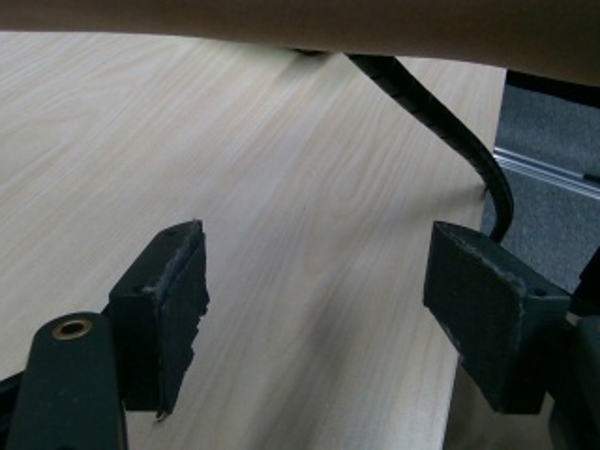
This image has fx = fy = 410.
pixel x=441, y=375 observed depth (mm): 164
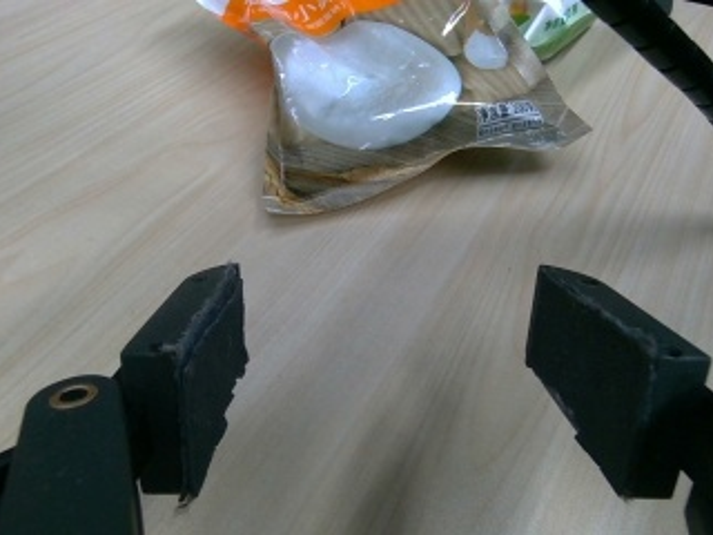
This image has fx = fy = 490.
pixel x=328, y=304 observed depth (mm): 183
